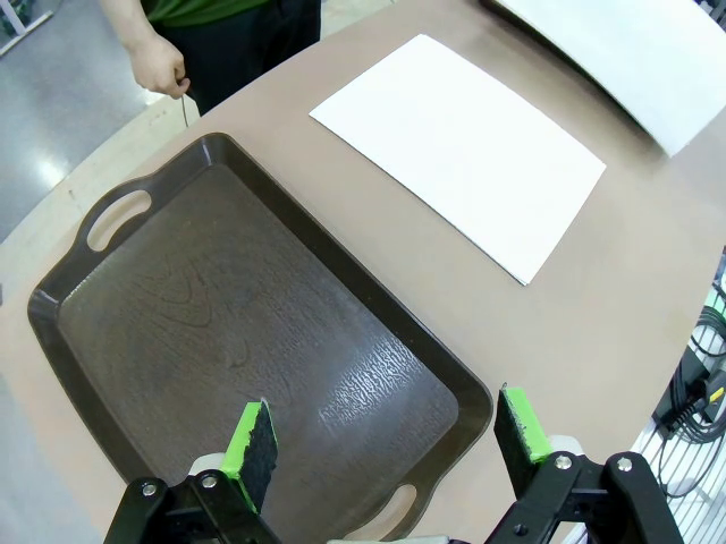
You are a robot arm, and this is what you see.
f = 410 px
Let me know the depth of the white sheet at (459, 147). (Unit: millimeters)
429 millimeters

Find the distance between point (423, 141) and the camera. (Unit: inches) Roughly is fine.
17 inches

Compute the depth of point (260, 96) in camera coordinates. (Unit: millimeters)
438 millimeters

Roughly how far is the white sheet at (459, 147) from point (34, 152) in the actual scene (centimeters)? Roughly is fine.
191 centimeters

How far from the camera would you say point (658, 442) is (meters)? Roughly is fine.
0.47 meters

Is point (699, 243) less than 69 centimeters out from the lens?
yep

